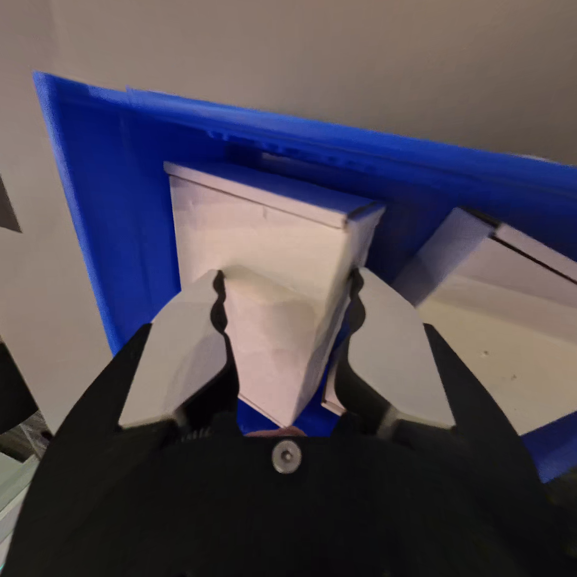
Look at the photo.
Say which is nearer to the lens: the surface at [92, 58] or the blue bin at [125, 187].
The blue bin at [125, 187]
What's the distance from my viewpoint to the closed white mailer box at [259, 237]? A rough figure will do.
5 in
Need depth of the surface at [197, 194] from the camera. A rough figure will do.
5 in
Less than 20 in from the camera: is that where the surface at [0, 185] is?
Yes
I'd like the distance from the camera to the surface at [486, 351]. A rough figure will do.
5 in
How much distance separates the camera from the surface at [133, 63]? A rough figure will do.
6 in
Measure the blue bin at [125, 187] to the surface at [66, 216], straight line. A rough figure will do.
8 in
